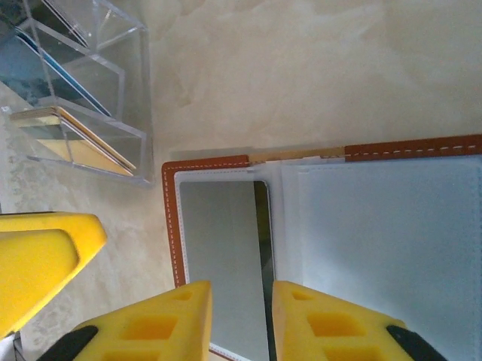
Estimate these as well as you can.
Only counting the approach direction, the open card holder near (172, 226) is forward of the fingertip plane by 7.1 cm.
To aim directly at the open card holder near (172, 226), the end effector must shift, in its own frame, down.
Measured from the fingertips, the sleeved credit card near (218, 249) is 5.0 cm away.
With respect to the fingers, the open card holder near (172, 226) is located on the left.
